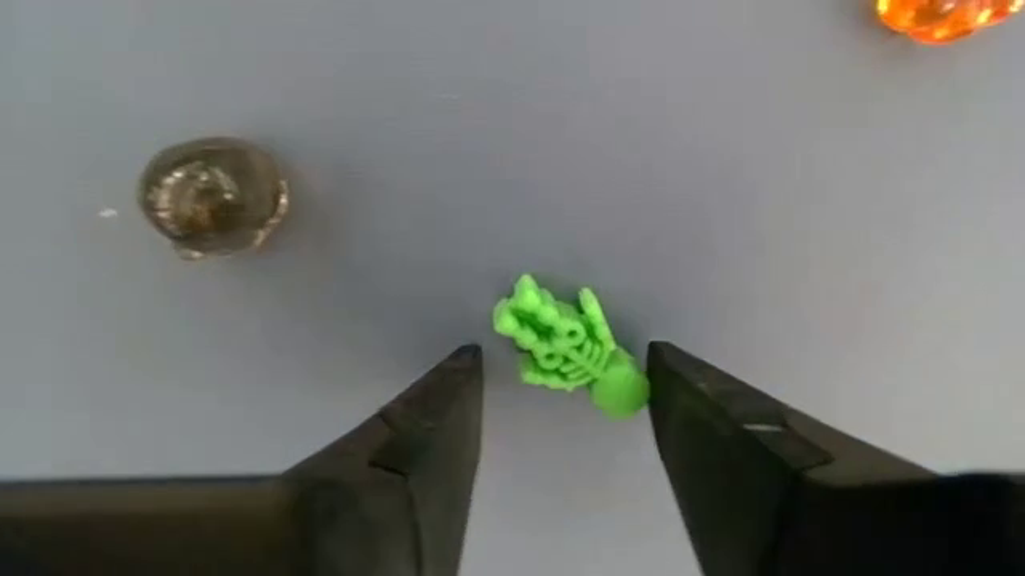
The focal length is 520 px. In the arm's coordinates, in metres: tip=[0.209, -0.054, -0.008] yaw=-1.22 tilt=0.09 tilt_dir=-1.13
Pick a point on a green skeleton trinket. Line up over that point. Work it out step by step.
Green skeleton trinket: pixel (564, 348)
Going straight down, the gripper lands at: (561, 372)
Gap right in the picture ≈ -0.002 m
Gap up in the picture ≈ 0.010 m
Picture right, in the arm's axes = (cos(yaw), sin(yaw)) = (cos(-1.22), sin(-1.22)) = (0.344, -0.939)
Picture up, in the arm's axes = (-sin(yaw), cos(yaw)) = (0.939, 0.344)
Move = gap right * picture right + gap up * picture up = -0.002 * (0.344, -0.939) + 0.010 * (0.939, 0.344) = (0.009, 0.005) m
New position = tip + move = (0.209, -0.054) + (0.009, 0.005) = (0.218, -0.049) m
Length of the move = sqrt(0.009^2 + 0.005^2) = 0.010 m
Lined up before moving (within 0.02 m)? 0.010 < 0.02, so yes
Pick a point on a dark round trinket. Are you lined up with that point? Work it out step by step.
Dark round trinket: pixel (215, 194)
Going straight down, the gripper lands at: (561, 372)
Gap right in the picture ≈ -0.058 m
Gap up in the picture ≈ 0.040 m
Picture right, in the arm's axes = (cos(yaw), sin(yaw)) = (cos(-1.22), sin(-1.22)) = (0.344, -0.939)
Picture up, in the arm's axes = (-sin(yaw), cos(yaw)) = (0.939, 0.344)
Move = gap right * picture right + gap up * picture up = -0.058 * (0.344, -0.939) + 0.040 * (0.939, 0.344) = (0.018, 0.068) m
New position = tip + move = (0.209, -0.054) + (0.018, 0.068) = (0.227, 0.014) m
Length of the move = sqrt(0.018^2 + 0.068^2) = 0.070 m
Lined up (within 0.02 m)? 0.070 >= 0.02, so no
